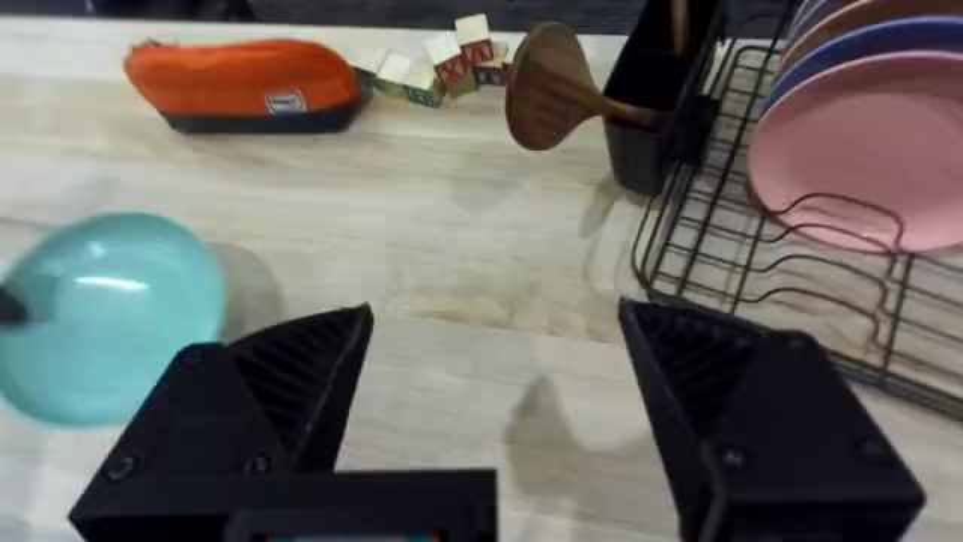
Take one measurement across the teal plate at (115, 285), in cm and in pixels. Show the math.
Physical size ≈ 16.4 cm
Edge pixels: (112, 214), (112, 422)
Apparent size = 422 - 214 = 208 px
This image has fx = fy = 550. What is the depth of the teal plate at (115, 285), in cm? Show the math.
Depth = focal length * physical size / apparent size = 550 * 16.4 / 208 = 43.4 cm
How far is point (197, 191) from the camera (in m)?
0.577
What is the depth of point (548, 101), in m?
0.327
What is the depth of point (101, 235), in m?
0.442
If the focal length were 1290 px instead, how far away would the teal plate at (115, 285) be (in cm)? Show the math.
Depth = focal length * physical size / apparent size = 1290 * 16.4 / 208 = 101.7 cm
